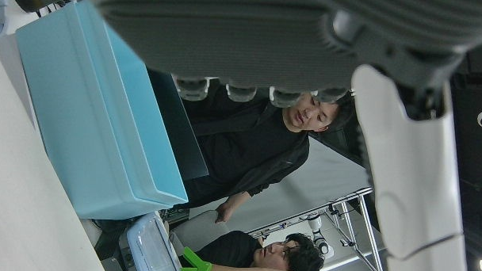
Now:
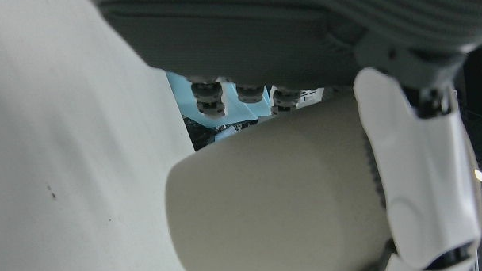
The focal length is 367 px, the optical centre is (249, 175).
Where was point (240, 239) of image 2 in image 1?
out of view
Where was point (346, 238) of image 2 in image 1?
out of view
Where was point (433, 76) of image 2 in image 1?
on the gripper
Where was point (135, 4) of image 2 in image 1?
on the gripper
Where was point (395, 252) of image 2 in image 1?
on the gripper
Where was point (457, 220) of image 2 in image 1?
moved
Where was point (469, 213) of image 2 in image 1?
moved
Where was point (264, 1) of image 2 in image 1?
on the gripper
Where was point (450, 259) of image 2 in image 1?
on the gripper
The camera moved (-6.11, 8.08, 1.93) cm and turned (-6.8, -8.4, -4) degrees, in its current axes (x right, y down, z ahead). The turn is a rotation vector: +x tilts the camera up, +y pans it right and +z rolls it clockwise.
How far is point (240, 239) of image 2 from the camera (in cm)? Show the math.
Match in image 1: out of view, so can't triangulate
Depth ≈ 11.9 cm
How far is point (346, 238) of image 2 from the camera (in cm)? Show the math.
Match in image 1: out of view, so can't triangulate
Depth ≈ 10.7 cm
